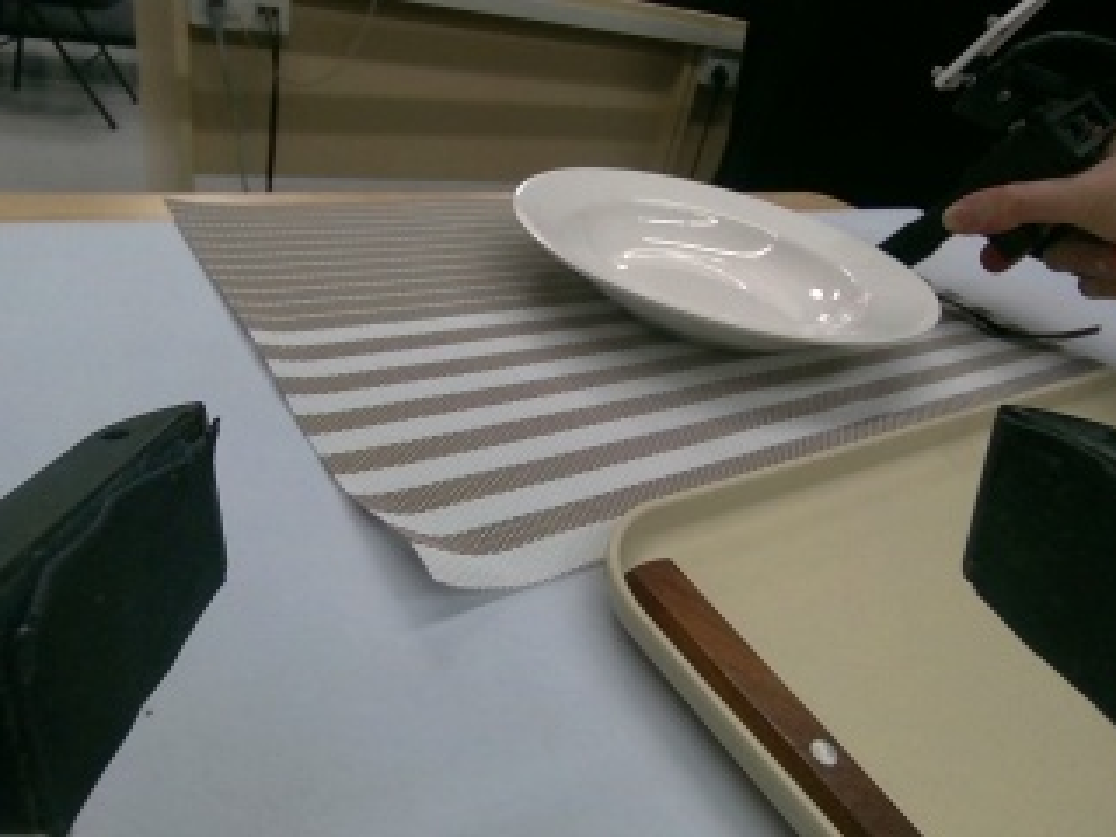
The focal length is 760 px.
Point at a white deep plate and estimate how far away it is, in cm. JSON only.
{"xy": [741, 273], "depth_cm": 43.1}
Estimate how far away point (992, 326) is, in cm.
45.5
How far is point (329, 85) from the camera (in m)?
1.455
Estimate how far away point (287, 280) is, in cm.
33.6
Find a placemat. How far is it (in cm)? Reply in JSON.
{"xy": [510, 413], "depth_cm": 27.7}
